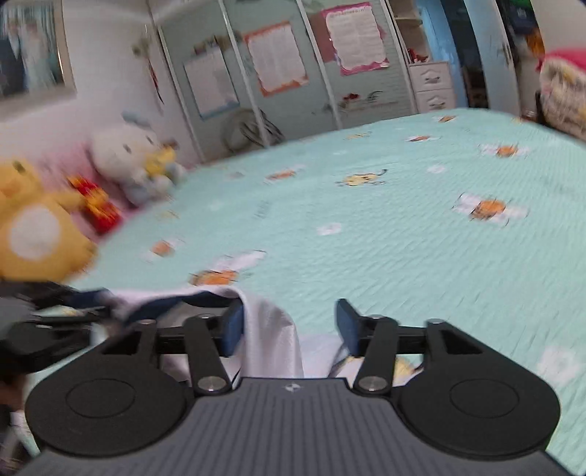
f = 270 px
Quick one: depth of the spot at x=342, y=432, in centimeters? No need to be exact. 4cm
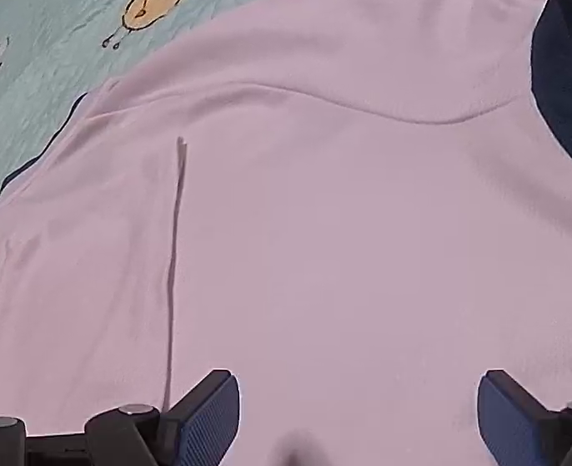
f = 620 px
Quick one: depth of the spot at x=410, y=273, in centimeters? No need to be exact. 19cm
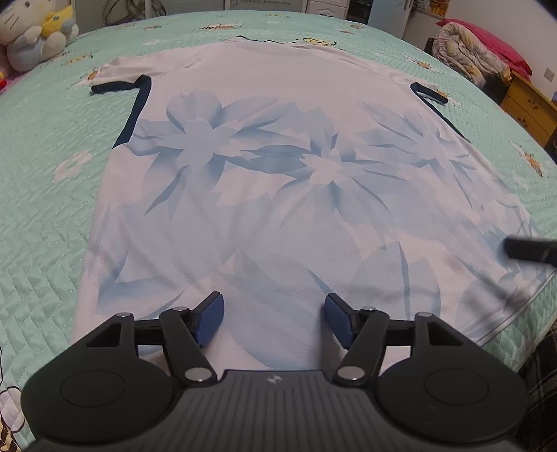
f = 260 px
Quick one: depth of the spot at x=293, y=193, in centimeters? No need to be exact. 21cm
